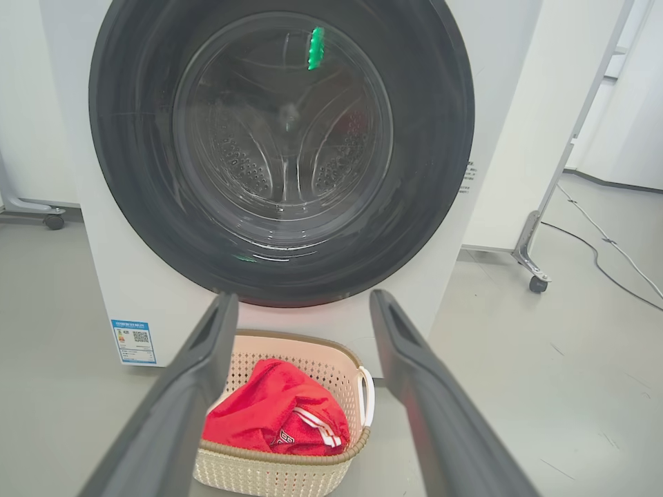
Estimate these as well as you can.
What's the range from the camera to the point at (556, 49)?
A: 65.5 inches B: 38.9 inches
B
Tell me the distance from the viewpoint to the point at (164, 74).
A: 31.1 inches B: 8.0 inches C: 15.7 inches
C
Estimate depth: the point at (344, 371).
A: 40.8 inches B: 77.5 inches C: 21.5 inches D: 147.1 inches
C
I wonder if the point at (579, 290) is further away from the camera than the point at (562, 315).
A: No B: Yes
B
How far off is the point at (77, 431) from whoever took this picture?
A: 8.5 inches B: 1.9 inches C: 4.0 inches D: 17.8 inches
D
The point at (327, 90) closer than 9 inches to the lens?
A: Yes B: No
B
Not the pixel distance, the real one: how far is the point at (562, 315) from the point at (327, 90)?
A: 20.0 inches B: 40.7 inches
B
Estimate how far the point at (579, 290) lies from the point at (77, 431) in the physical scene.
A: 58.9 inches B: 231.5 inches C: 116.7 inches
A
